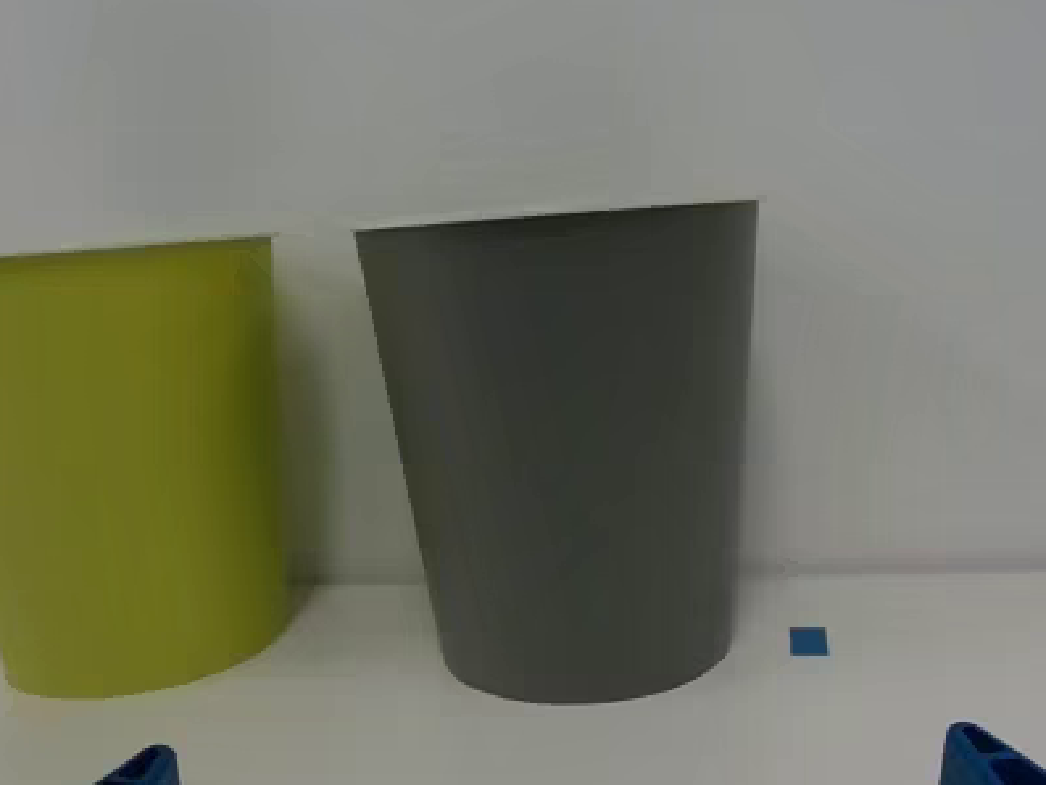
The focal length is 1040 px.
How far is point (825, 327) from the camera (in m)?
0.615
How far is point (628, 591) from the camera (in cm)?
47.9
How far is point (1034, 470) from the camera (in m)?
0.623
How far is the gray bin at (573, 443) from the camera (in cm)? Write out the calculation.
Physical span ≈ 22.5 cm
Edge pixels: (555, 217), (589, 701)
Span in pixels = √((589 − 555)² + (701 − 217)²) = 485 px
Depth = focal length × physical span / span in pixels = 1040 × 22.5 / 485 = 48.2 cm
